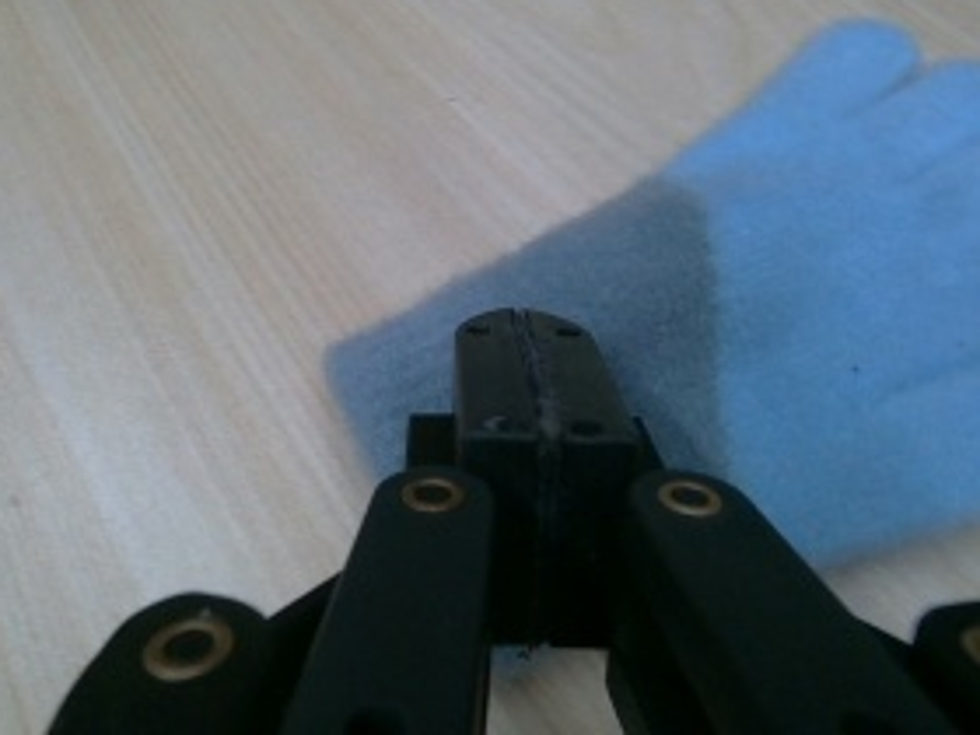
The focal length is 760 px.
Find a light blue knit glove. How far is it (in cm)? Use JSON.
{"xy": [859, 295], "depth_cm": 12.8}
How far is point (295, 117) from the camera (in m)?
0.154
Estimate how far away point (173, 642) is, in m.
0.057
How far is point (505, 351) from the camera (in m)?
0.091
